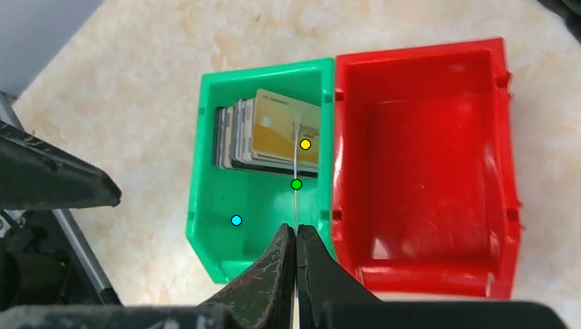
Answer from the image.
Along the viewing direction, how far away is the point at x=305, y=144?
The depth of the point at x=305, y=144 is 34.7 centimetres.
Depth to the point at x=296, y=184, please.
The distance from the camera to the point at x=296, y=184 is 37.4 centimetres.
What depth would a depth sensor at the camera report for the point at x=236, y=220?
The point at x=236, y=220 lies at roughly 37.4 centimetres from the camera.
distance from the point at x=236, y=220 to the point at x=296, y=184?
The point at x=296, y=184 lies at a distance from the point at x=236, y=220 of about 6.6 centimetres.
